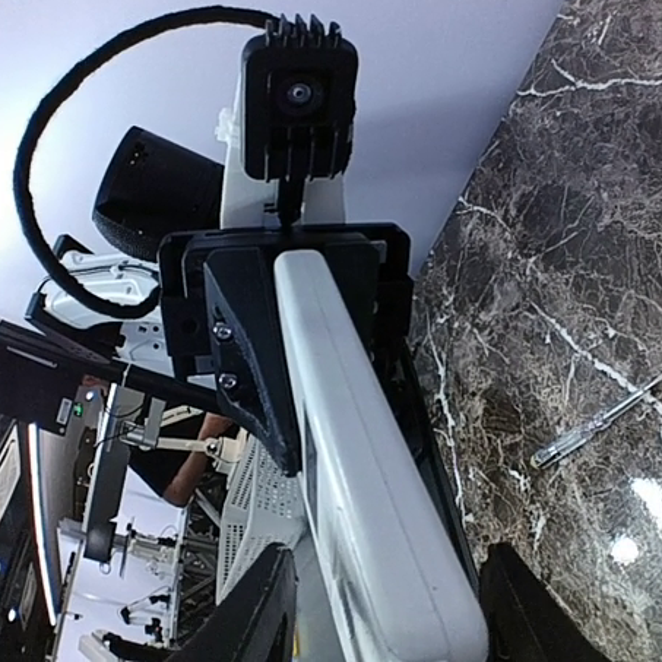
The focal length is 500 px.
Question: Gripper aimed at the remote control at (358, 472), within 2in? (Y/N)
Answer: Y.

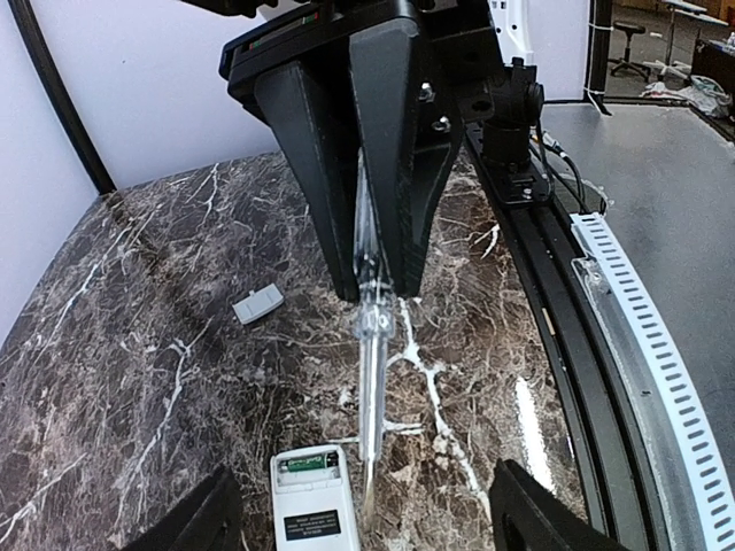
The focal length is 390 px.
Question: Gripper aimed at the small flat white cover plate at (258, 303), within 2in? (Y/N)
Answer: N.

